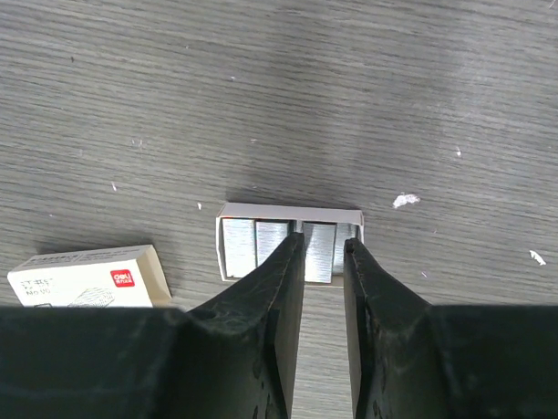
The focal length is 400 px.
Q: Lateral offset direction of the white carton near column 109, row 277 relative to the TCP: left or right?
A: left
